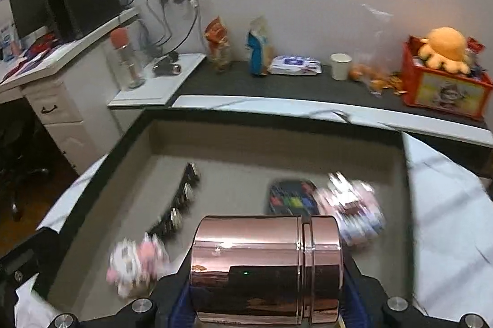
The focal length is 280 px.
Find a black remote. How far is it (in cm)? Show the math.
Position in the image: (290, 196)
Edges: (267, 195), (314, 198)
Size in the image = √((314 - 267)² + (198 - 195)²) = 47 px
True size ≈ 4.2 cm
Depth = focal length · true size / size in the image = 280 · 4.2 / 47 = 25.0 cm
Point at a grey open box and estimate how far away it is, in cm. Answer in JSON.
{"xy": [165, 140], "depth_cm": 31.2}
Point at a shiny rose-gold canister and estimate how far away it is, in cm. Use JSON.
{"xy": [266, 271], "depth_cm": 8.8}
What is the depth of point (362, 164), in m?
0.266
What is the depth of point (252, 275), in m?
0.088
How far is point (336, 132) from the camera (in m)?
0.256
